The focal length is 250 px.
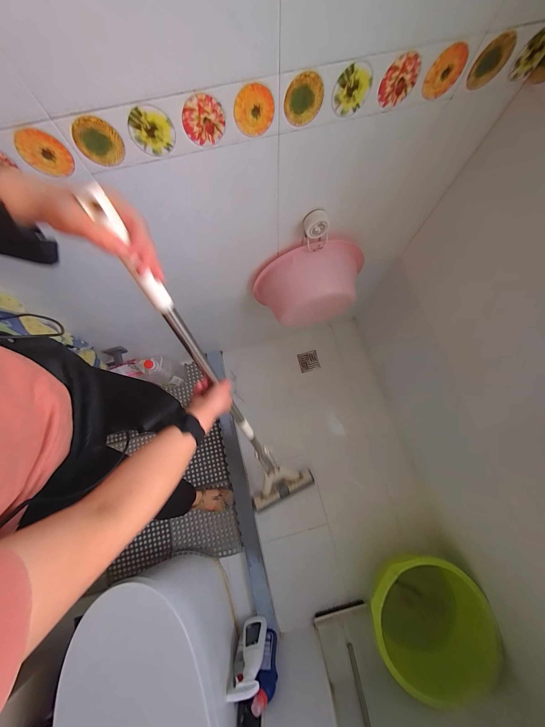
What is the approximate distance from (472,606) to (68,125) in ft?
5.539

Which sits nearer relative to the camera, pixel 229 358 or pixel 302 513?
pixel 302 513

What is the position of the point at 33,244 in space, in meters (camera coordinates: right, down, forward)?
(-0.285, -0.141, 0.293)

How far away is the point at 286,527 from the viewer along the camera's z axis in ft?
3.625

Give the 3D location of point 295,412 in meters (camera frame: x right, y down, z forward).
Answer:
(0.121, 0.260, 1.299)

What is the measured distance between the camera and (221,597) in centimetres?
102.4

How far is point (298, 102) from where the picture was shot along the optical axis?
0.365 m

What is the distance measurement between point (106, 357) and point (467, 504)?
1.598m

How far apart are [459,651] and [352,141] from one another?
1.559 metres

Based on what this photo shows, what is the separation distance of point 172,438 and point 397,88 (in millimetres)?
634

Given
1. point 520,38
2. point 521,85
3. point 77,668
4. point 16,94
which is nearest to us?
point 16,94

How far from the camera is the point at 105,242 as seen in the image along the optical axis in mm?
260

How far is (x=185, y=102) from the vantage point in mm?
330

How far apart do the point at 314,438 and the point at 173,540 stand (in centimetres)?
79.2

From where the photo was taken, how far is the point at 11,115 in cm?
30.4

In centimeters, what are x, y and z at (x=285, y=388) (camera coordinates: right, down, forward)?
(7.2, 13.6, 133.2)

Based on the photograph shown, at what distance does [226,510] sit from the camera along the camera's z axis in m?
1.113

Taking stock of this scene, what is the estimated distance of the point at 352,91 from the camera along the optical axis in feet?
1.213

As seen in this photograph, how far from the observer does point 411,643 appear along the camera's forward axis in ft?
3.063

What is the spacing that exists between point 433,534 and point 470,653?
340mm

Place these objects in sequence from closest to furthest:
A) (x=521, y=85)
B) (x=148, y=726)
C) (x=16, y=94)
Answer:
(x=16, y=94) → (x=521, y=85) → (x=148, y=726)

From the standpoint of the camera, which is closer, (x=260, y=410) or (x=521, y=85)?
(x=521, y=85)

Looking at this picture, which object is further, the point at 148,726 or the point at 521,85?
the point at 148,726
